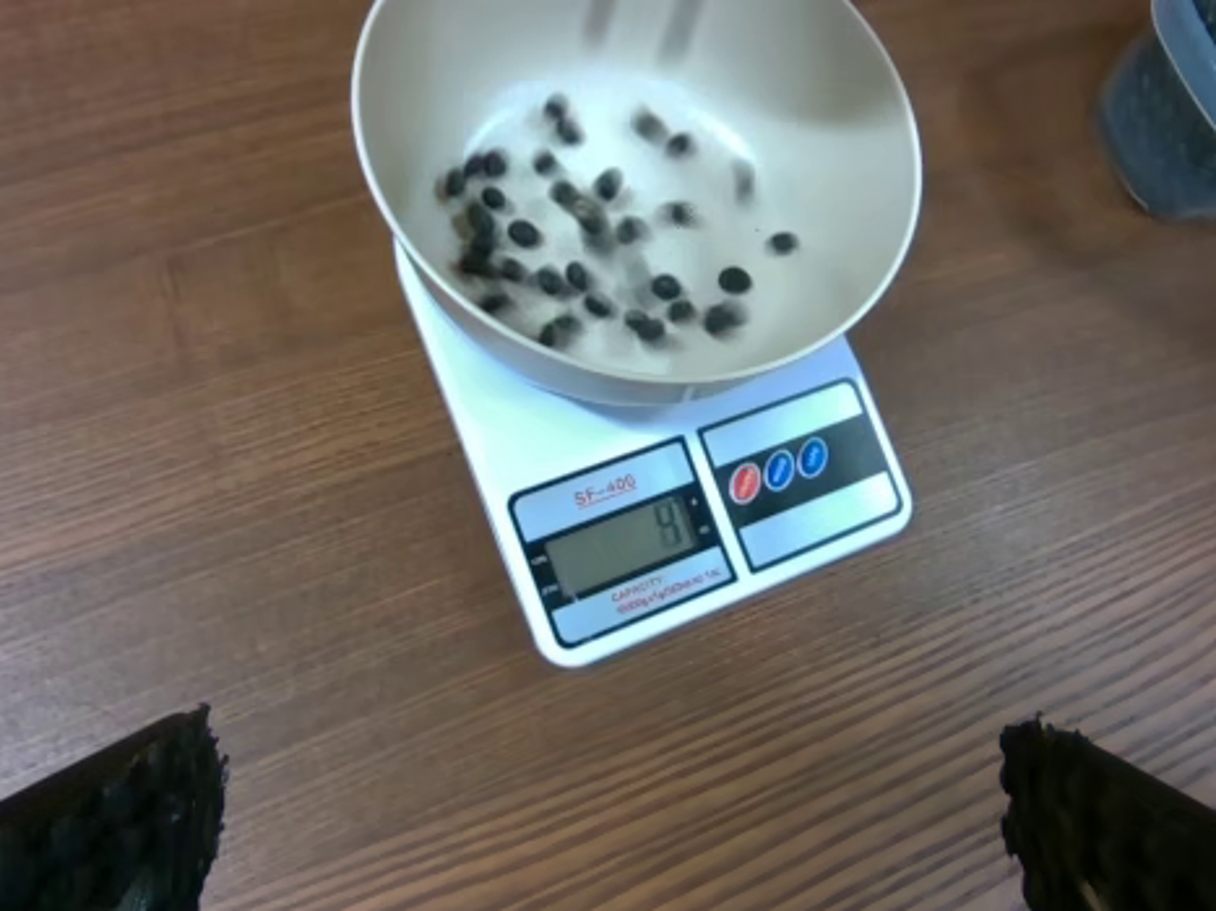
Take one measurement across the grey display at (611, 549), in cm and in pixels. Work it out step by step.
Real size ~ 5.0 cm
Opposite edges: (555, 572), (688, 519)
Apparent size = sqrt((688 - 555)**2 + (572 - 519)**2) = 143 px
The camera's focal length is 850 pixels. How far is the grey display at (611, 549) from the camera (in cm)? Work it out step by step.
Distance = focal length * real size / apparent size = 850 * 5.0 / 143 = 29.7 cm
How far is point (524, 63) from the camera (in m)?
0.294
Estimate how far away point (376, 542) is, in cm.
29.6
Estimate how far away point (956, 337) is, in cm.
36.6
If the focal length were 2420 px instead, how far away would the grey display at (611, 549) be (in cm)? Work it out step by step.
Distance = focal length * real size / apparent size = 2420 * 5.0 / 143 = 84.6 cm
